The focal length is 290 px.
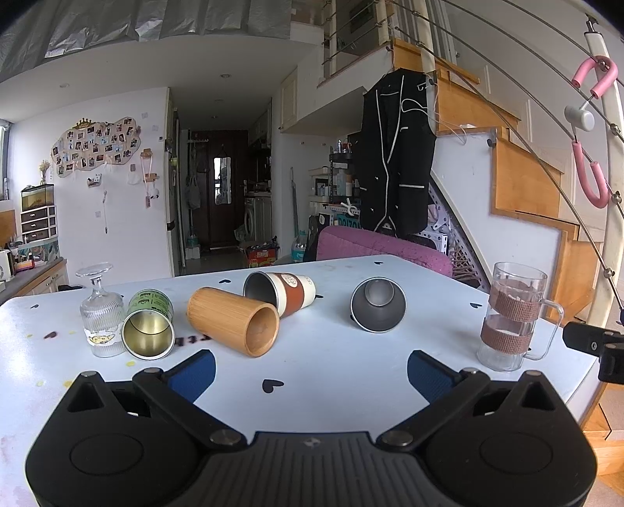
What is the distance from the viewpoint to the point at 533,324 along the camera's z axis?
0.927ft

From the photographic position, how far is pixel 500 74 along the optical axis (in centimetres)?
91.4

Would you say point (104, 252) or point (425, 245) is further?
point (104, 252)

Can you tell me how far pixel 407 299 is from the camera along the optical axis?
1.812 ft

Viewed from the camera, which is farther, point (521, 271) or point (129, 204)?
point (129, 204)

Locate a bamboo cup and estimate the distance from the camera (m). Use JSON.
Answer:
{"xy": [233, 322], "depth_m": 0.343}

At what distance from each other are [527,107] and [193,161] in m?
4.16

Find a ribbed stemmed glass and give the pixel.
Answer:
(100, 312)

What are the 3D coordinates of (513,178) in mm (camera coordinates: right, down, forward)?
(608, -317, 675)

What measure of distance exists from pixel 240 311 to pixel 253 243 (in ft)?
10.91

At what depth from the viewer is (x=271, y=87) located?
225.2 centimetres

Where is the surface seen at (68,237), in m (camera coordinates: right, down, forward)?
(-2.160, -0.422, 1.903)

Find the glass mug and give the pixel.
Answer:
[511,316]

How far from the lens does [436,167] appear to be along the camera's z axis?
858 millimetres

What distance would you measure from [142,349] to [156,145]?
7.824 feet

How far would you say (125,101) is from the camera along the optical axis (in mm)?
1770

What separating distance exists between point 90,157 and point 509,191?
2.86 meters

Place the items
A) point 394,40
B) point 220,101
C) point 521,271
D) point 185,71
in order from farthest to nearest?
point 220,101 → point 185,71 → point 394,40 → point 521,271

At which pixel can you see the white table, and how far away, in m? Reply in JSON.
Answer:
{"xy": [332, 363], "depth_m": 0.353}

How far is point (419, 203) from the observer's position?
0.94 metres

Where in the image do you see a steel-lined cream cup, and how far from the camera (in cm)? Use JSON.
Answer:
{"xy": [377, 305], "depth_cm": 46.8}

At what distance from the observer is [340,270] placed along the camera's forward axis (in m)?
0.74

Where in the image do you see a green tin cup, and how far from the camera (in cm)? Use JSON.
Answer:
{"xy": [149, 330], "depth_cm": 35.1}
